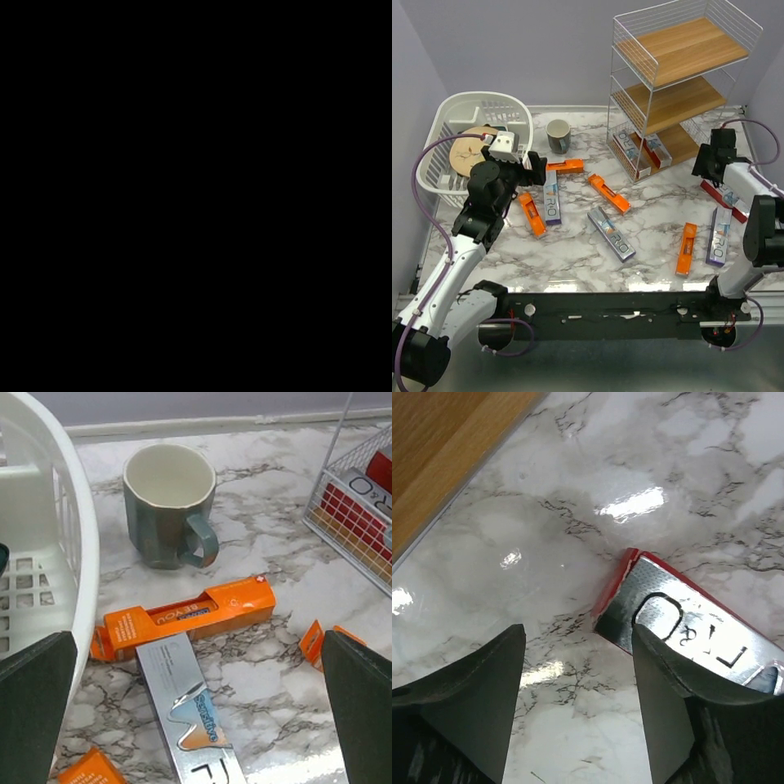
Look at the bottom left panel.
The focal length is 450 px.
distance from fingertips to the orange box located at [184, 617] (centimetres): 27.1
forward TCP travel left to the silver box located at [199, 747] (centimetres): 4.7
